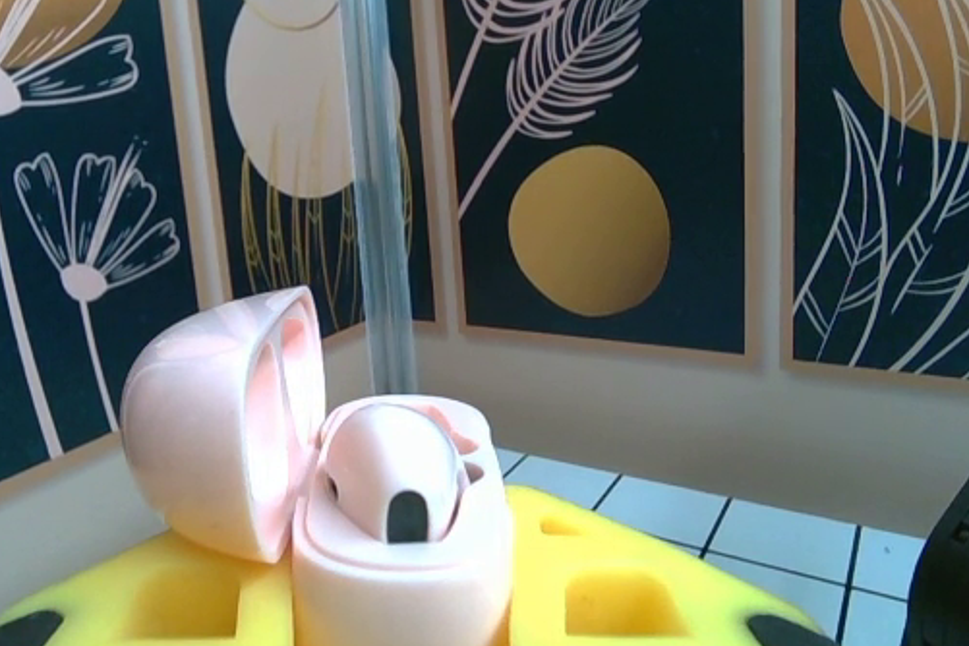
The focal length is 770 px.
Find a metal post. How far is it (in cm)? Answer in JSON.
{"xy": [362, 72], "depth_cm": 89.4}
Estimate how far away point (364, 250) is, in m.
0.934
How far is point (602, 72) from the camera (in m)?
0.758
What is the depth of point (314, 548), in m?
0.063
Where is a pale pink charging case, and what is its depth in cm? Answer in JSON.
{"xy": [401, 604], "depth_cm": 5.8}
